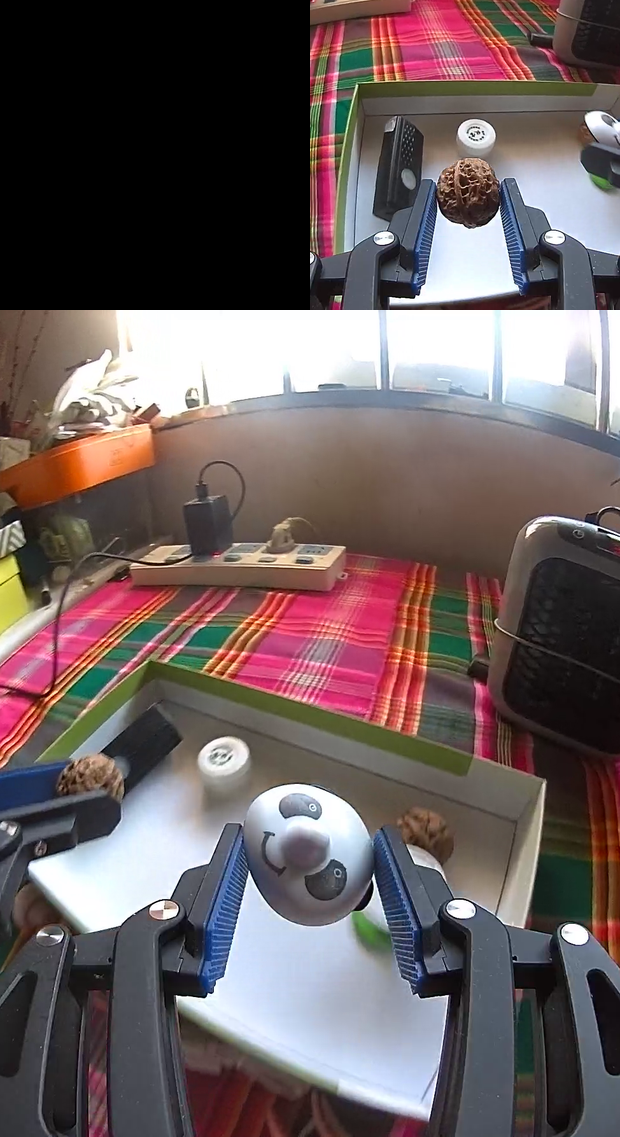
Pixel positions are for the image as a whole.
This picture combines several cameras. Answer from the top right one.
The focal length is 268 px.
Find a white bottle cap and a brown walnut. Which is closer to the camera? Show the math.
White bottle cap: pixel (476, 137), depth ≈ 18.2 cm
Brown walnut: pixel (468, 193), depth ≈ 10.9 cm
Comparison: 10.9 < 18.2
Answer: brown walnut
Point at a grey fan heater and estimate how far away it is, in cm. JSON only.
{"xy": [606, 10], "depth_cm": 23.8}
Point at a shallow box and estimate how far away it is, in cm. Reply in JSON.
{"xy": [489, 102], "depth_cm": 21.3}
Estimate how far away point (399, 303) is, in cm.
10.9
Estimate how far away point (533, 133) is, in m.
0.22
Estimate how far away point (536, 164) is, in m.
0.20
